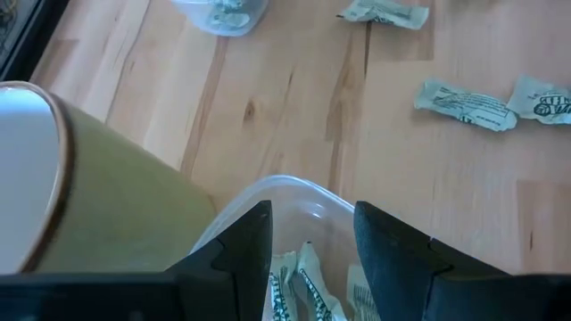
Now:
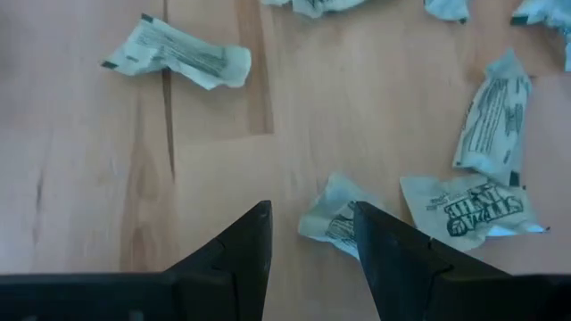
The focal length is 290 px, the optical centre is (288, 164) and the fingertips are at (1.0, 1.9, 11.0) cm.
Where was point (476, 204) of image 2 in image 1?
[567, 100]
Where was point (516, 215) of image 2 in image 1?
out of view
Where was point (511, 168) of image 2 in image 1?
out of view
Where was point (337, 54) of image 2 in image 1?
[486, 18]
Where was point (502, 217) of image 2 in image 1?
out of view
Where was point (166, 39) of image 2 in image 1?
[375, 3]
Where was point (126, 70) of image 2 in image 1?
[350, 18]
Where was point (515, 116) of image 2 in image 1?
out of view
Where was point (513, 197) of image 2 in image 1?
out of view
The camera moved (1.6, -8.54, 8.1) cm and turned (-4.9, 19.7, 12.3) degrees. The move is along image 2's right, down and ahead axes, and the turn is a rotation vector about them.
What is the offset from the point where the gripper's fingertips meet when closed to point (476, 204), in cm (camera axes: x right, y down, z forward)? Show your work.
In image 1: (567, 100)
Lens distortion: small
Without the rotation = (567, 100) rotated by (4.9, -19.7, -12.3) degrees = (406, 51)
Parallax in y = 51 - 204 = -153 px
Pixels from centre = 51 - 164 = -113 px
Depth = (focal length * move down - pixels from centre * move ahead) / parallax = (290 * (-8.54) - (-113) * 8.1) / (-153) = (-2476.6 - (-915.3)) / (-153) = -1561.3 / (-153) = 10.2 cm
Right of the camera = (x - centre x) * depth / focal length = (476 - 288) * 10.2 / 290 = 6.6 cm
Down from the camera = (y - centre y) * depth / focal length = (204 - 164) * 10.2 / 290 = 1.4 cm
From the fingertips = (right, down, depth) - fingertips = (6.6, 1.4, 10.2) - (1.0, 1.9, 11.0) = (5.6, -0.5, -0.8) cm
Is that point where the fingertips would close? no
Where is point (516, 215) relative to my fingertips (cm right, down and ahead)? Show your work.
In image 1: out of view, so can't triangulate
Estimated depth ~ 10.5 cm
Right of the camera ~ 8.4 cm
Down from the camera ~ 1.9 cm
From the fingertips = (right, down, depth) - fingertips = (8.4, 1.9, 10.5) - (1.0, 1.9, 11.0) = (7.4, 0.0, -0.5) cm
Is that point where the fingertips would close? no
